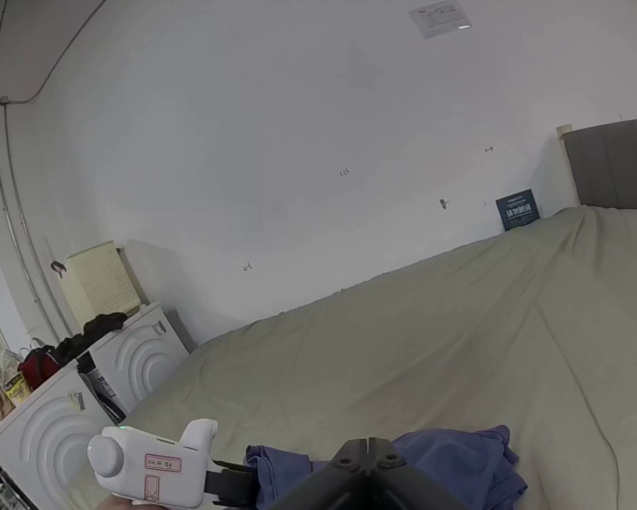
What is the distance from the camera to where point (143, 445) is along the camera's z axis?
21.6 centimetres

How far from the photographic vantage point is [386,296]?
97.6cm

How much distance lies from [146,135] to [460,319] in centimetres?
183.0

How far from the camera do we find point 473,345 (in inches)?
19.20

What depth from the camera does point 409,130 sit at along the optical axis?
1.19m

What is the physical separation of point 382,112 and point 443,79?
0.999 feet

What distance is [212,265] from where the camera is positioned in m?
1.61

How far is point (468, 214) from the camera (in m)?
1.20

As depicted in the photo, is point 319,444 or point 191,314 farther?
point 191,314

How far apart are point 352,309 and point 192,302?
112.6 cm

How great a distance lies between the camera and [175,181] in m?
1.55

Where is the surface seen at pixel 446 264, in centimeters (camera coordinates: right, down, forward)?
(44.8, 2.2, 100.9)

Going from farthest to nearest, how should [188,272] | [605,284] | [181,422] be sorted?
[188,272], [181,422], [605,284]

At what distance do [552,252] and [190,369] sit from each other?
1432 millimetres

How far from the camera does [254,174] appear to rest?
4.678ft

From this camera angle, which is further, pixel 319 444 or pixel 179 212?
pixel 179 212

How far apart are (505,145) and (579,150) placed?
322mm

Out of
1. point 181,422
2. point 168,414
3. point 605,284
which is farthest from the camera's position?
point 168,414

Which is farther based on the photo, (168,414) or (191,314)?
(191,314)

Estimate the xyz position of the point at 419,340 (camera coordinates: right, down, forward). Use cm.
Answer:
(21.3, 18.0, 60.3)

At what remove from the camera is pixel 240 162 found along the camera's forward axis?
1.43 meters

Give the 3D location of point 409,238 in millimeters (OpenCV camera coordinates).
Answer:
(396, -77, 1292)

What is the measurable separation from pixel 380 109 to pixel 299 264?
2.607 feet
